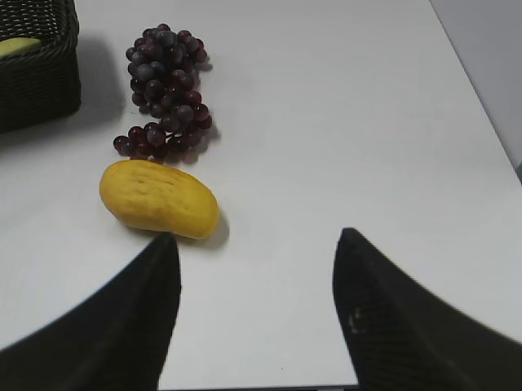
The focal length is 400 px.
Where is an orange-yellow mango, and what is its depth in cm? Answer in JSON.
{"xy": [157, 197], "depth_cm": 33.4}
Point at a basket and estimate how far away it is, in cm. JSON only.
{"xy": [41, 90], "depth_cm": 41.3}
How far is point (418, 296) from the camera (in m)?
0.086
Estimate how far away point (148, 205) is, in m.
0.333
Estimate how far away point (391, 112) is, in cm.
46.6
